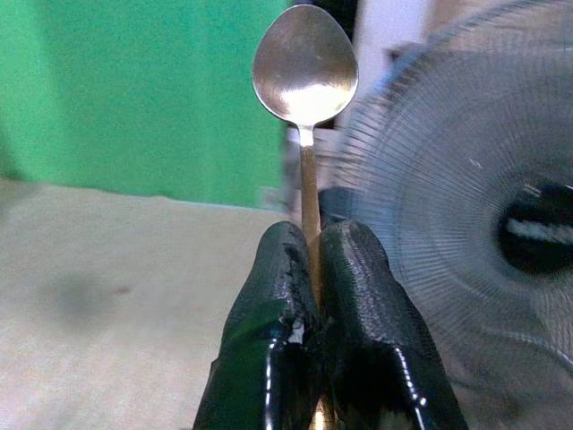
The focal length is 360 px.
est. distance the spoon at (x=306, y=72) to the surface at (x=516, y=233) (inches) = 11.8
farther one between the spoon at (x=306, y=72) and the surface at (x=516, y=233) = surface at (x=516, y=233)
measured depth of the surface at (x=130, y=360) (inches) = 9.2
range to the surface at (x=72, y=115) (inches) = 15.5
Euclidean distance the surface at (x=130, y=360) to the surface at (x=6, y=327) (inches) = 3.8
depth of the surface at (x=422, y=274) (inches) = 15.6
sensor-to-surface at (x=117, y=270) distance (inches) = 12.2
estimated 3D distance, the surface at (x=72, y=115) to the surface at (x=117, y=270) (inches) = 7.8
